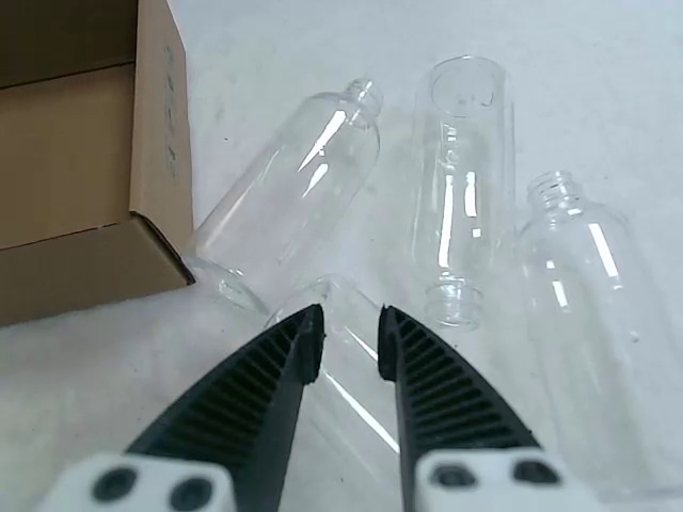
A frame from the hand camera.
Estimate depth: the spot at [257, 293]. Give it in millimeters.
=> Depth: 205 millimeters.
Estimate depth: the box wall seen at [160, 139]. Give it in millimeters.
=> Depth: 200 millimeters.
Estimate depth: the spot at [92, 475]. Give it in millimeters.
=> Depth: 72 millimeters.
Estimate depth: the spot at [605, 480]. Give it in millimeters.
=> Depth: 167 millimeters.
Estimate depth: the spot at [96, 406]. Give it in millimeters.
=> Depth: 183 millimeters.
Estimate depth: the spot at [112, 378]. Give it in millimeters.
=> Depth: 189 millimeters.
